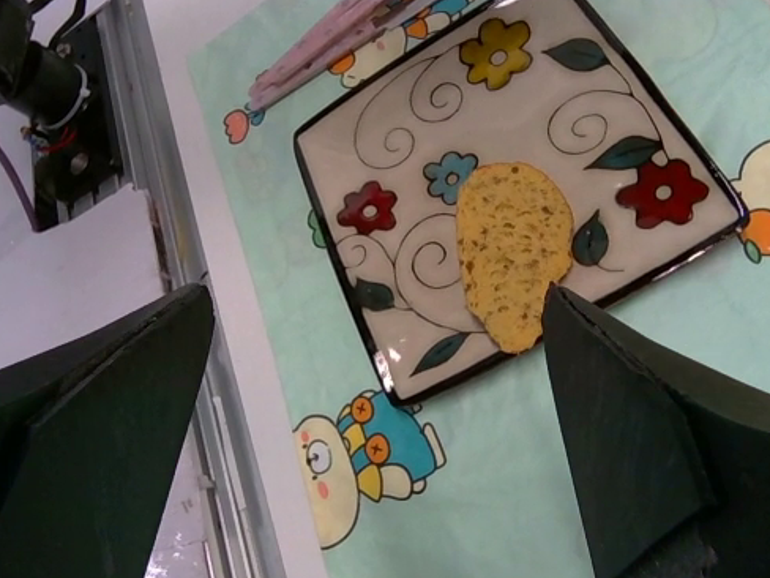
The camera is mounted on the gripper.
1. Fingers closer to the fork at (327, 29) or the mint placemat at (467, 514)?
The mint placemat.
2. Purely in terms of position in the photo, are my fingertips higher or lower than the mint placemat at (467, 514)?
Higher.
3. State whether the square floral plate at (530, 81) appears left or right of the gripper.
Right.
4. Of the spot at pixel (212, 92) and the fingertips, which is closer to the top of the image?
The spot at pixel (212, 92).
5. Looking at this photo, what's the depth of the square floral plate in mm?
381 millimetres.
